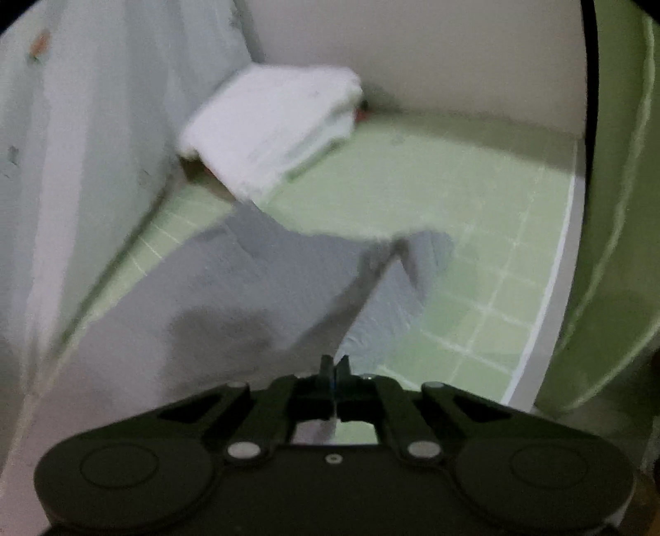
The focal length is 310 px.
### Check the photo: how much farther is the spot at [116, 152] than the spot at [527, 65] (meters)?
0.111

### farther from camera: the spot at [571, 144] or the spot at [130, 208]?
spot at [130, 208]

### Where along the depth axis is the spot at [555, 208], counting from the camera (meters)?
0.235

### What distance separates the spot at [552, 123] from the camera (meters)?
0.310

